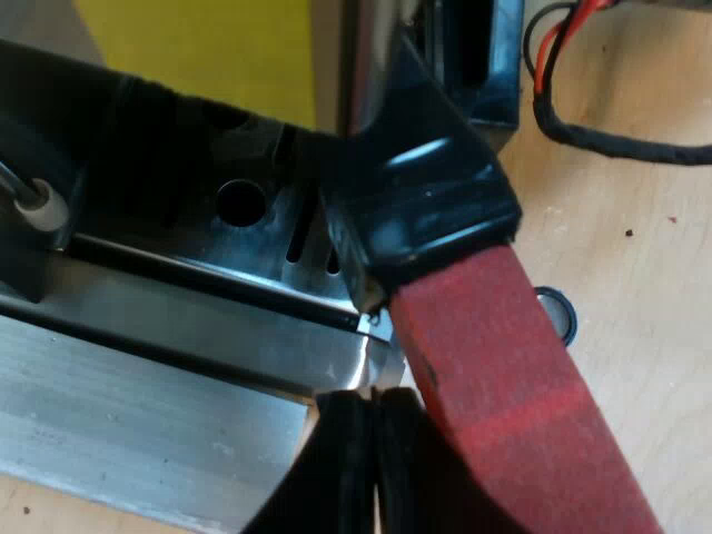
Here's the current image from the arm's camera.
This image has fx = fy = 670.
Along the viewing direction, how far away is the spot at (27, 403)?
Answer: 0.232m.
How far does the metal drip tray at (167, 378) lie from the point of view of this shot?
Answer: 0.238m.
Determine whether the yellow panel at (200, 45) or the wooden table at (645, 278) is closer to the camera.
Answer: The yellow panel.
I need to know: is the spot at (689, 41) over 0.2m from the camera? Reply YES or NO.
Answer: YES.
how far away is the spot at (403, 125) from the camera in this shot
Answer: 0.108m.
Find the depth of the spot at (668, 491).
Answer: 0.291m.
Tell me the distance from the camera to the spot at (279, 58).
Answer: 0.074m.
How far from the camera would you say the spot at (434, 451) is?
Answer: 0.091m.
